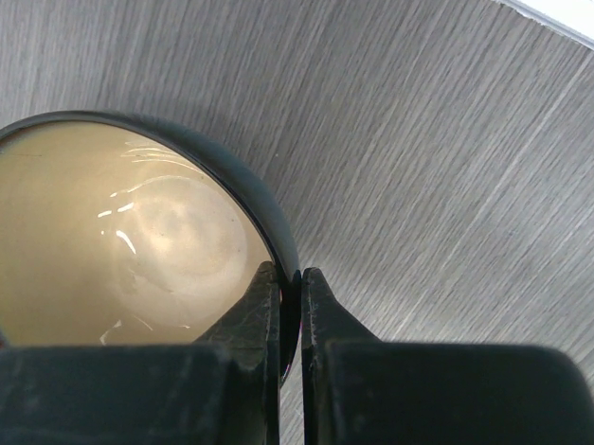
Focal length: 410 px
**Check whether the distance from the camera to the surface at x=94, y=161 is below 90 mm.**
No.

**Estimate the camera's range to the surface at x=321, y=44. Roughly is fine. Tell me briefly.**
The distance from the camera to the surface at x=321, y=44 is 174 mm.

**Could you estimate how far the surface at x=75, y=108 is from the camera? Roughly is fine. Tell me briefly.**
The surface at x=75, y=108 lies at roughly 211 mm from the camera.

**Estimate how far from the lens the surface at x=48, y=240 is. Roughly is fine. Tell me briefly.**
In this image, the depth of the surface at x=48, y=240 is roughly 163 mm.

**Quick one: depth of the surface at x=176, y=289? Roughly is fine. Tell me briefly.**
The surface at x=176, y=289 is at a depth of 183 mm.

